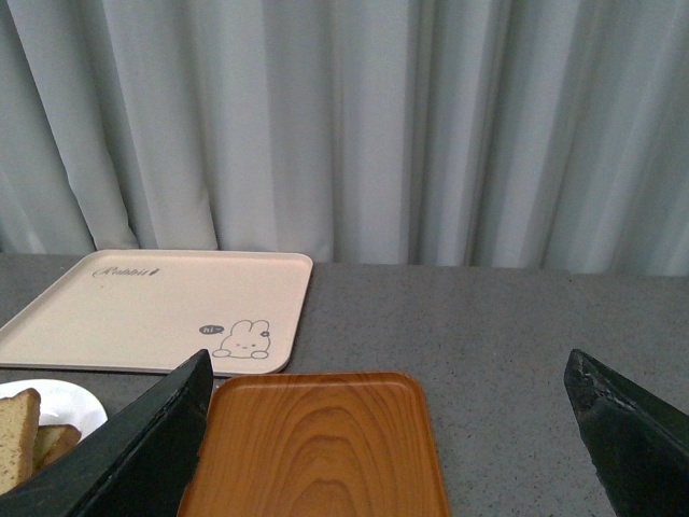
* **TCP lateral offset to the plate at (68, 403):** 28.1 cm left.
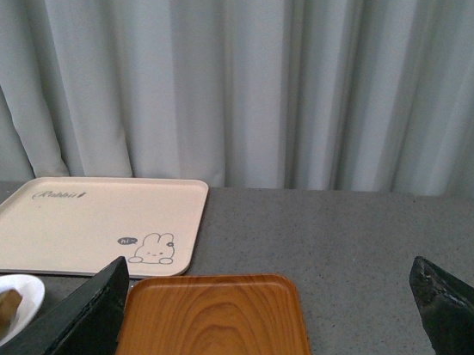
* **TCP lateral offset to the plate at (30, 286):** 26.7 cm left.
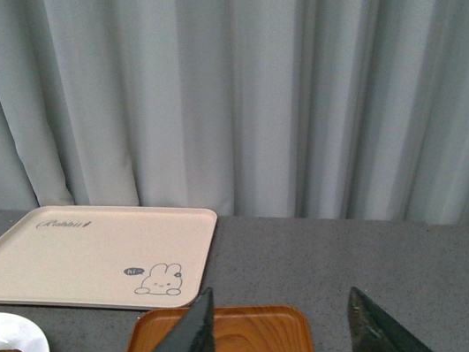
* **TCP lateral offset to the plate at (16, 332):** 28.0 cm left.
